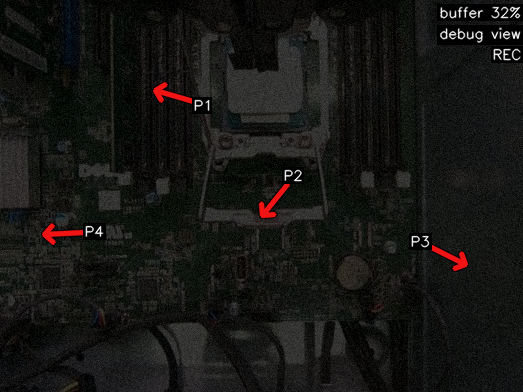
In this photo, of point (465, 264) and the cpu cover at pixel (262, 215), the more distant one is the cpu cover at pixel (262, 215).
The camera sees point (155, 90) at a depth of 9.3 inches.
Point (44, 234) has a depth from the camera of 9.4 inches.
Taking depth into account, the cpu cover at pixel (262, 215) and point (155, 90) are 3.8 inches apart.
